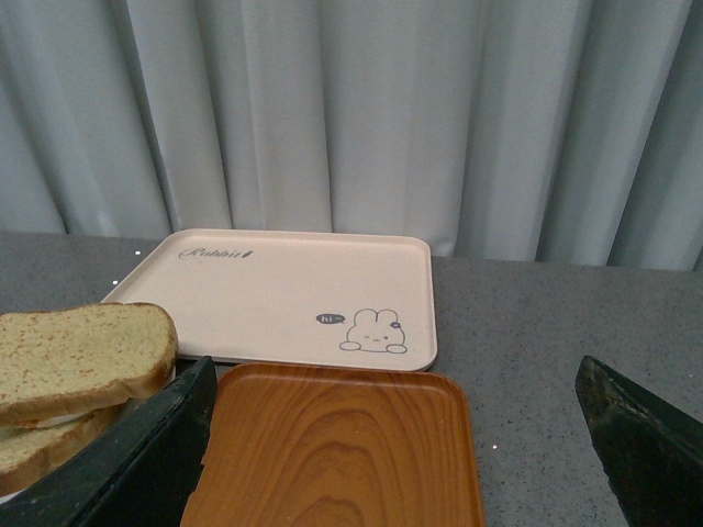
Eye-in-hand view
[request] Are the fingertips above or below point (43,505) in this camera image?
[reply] The fingertips appear above point (43,505) in the camera image.
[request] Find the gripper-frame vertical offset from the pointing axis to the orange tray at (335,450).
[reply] The gripper should go 228 mm down.
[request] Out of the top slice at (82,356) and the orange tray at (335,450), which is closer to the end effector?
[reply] Looks like the orange tray.
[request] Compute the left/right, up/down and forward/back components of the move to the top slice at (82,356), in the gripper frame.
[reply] Shift 214 mm left, 154 mm down and 177 mm forward.
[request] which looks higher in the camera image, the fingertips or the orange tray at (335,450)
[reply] The fingertips are higher in the camera image.
